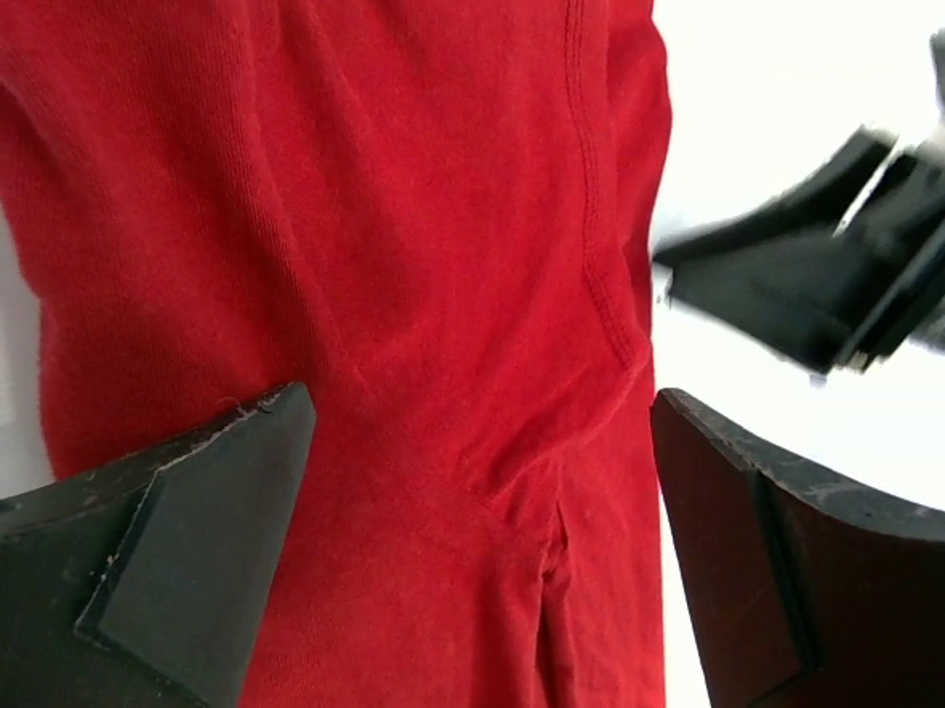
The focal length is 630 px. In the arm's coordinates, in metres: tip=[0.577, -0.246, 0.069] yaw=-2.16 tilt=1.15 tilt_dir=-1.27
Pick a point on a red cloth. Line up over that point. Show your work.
Red cloth: at (354, 167)
Where the gripper would land: (398, 387)
Offset right in the picture ≈ -0.016 m
Offset up in the picture ≈ 0.054 m
Picture right, in the arm's axes = (cos(yaw), sin(yaw)) = (cos(-2.16), sin(-2.16)) = (-0.556, -0.831)
Picture up, in the arm's axes = (-sin(yaw), cos(yaw)) = (0.831, -0.556)
Move = offset right × picture right + offset up × picture up = -0.016 × (-0.556, -0.831) + 0.054 × (0.831, -0.556) = (0.054, -0.017) m
New position = tip + move = (0.577, -0.246) + (0.054, -0.017) = (0.631, -0.263) m
Length of the move = √(0.054² + (-0.017)²) = 0.057 m
Lined up already (within 0.02 m)? 0.057 ≥ 0.02, so no
